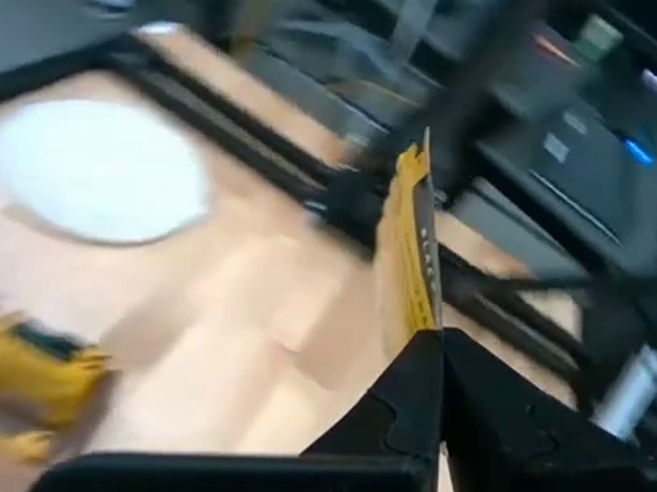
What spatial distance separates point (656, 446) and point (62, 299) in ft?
2.187

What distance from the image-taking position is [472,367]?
8.3 cm

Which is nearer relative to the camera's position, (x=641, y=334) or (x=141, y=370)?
(x=141, y=370)

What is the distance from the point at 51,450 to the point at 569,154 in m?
0.911

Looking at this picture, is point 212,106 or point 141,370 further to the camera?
point 212,106

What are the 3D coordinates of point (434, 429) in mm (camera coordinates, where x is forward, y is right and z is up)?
(63, 13, -23)

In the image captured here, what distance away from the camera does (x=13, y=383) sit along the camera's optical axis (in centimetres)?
33.6

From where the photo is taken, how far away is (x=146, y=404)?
1.328 feet

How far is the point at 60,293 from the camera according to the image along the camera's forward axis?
17.13 inches

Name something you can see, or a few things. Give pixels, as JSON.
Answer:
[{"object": "yellow tea sachet", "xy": [412, 236]}]

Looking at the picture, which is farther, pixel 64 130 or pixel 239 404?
pixel 64 130

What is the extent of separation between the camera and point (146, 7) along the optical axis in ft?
7.714

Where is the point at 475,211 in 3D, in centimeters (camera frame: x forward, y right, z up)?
(82.5, 24.2, 5.7)

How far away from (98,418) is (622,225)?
83.6 cm

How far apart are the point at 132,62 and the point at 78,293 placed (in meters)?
0.329

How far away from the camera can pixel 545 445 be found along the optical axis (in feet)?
0.192

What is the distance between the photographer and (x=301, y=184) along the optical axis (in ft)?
2.106

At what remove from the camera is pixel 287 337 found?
0.500 m
